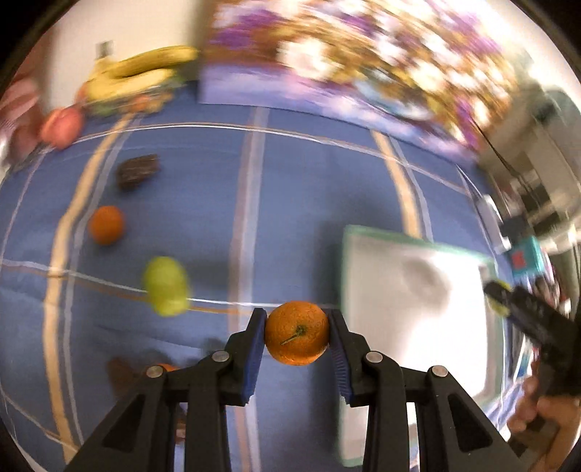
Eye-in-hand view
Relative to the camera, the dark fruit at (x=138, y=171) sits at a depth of seven inches.
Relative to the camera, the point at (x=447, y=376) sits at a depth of two inches.
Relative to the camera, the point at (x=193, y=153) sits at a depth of nine inches.
